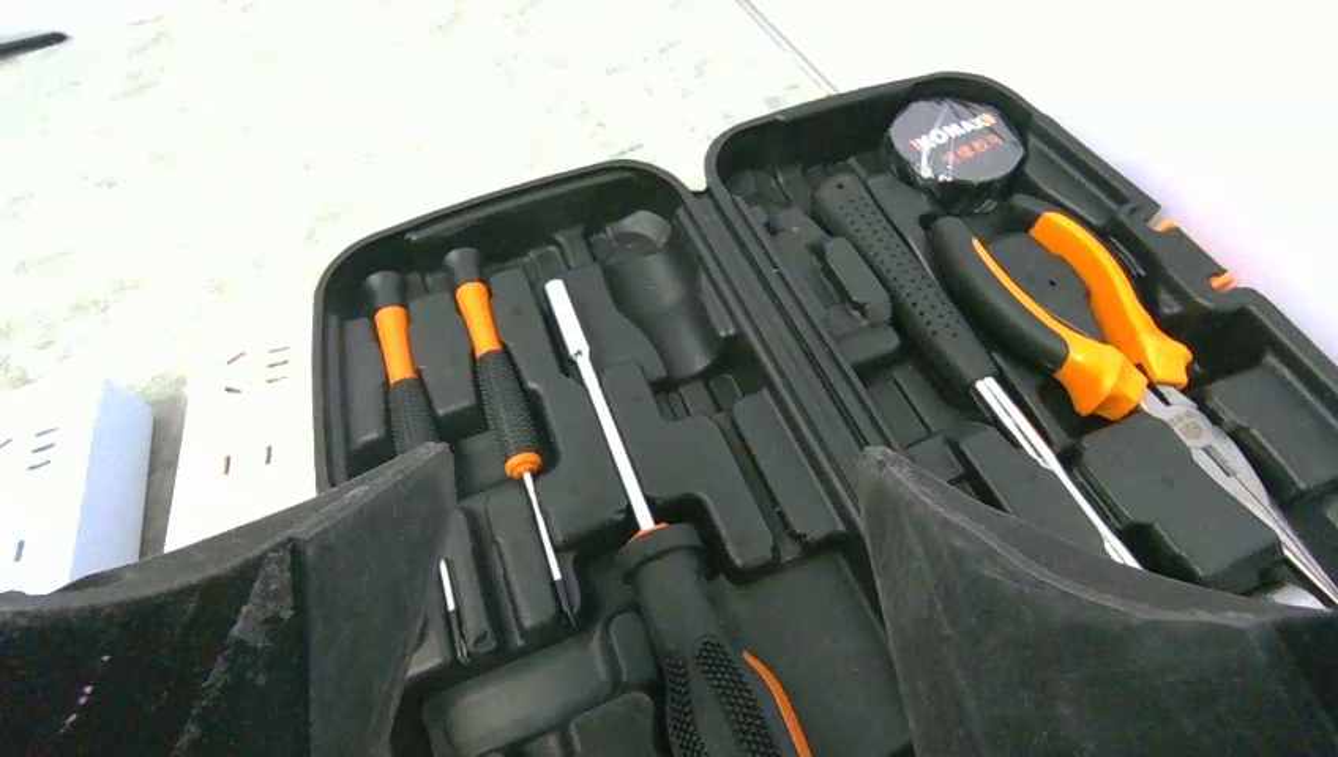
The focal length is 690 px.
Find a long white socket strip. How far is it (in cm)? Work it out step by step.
Pixel: (248, 453)
Edges: (182, 437), (311, 434)
Size in the image = √((311 − 182)² + (437 − 434)²) = 129 px
Physical size ≈ 4.3 cm
Distance from the camera = focal length × physical size / size in the image = 690 × 4.3 / 129 = 23.0 cm
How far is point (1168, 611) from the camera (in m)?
0.061
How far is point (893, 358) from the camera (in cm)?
24.0
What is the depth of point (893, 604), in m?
0.124
